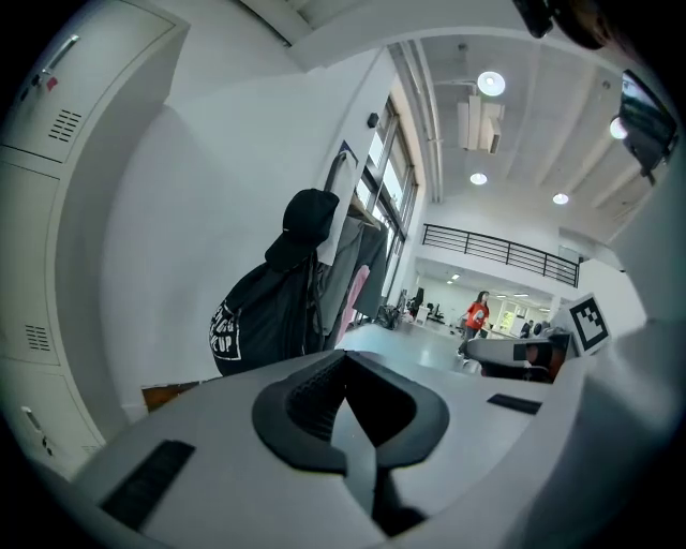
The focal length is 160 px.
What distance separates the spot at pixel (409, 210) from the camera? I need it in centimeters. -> about 456.4 centimeters
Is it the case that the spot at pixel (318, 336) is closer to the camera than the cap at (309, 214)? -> no
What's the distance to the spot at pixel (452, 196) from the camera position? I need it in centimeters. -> about 494.7 centimeters
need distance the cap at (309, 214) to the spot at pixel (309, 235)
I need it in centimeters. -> about 5.0 centimeters
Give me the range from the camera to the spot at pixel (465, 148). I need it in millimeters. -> about 3221 millimeters
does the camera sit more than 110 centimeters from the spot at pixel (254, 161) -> no
